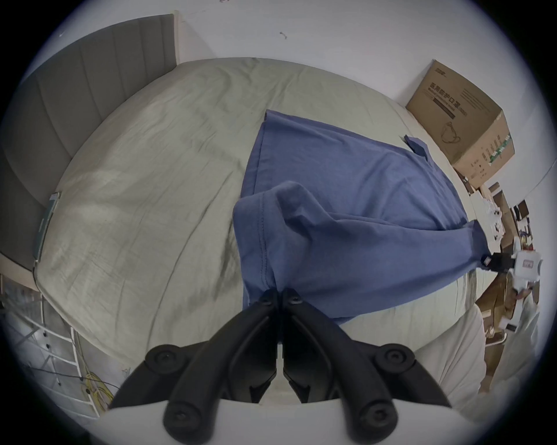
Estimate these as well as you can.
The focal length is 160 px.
If you stretched a string from point (192, 149) straight to point (393, 312), how long would it be (inches)? Answer: 14.6 inches
If you stretched a string from point (313, 191) straight to point (188, 112), how long would it be (inches)? Answer: 12.2 inches
If you stretched a string from point (407, 308) straight to point (312, 342), how long would it be (inches)? Answer: 8.3 inches
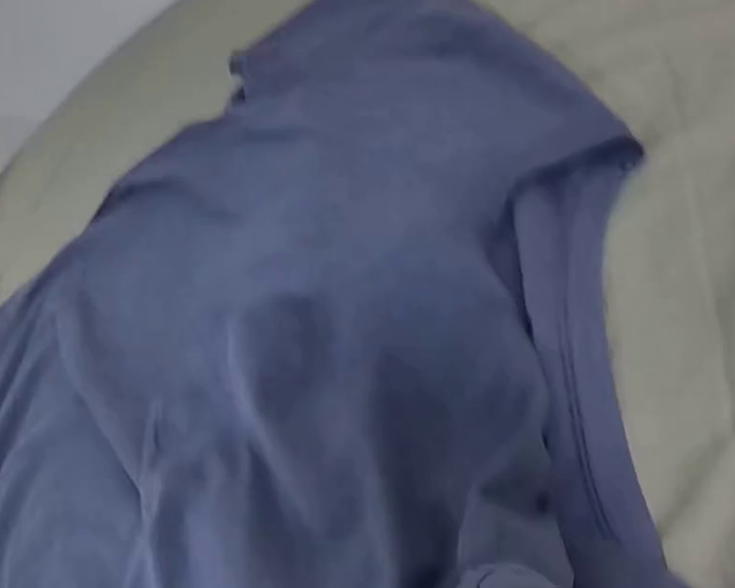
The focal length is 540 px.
If you stretched a string from point (229, 509) straight to point (470, 458), how long would it be (inches)? Answer: 3.6 inches
If you stretched a string from point (566, 429) straight to point (700, 422), how long would it be (inches)? Answer: 1.7 inches
If you stretched a string from point (429, 252) straight to point (635, 188), how long would it be (inches)? Answer: 3.4 inches
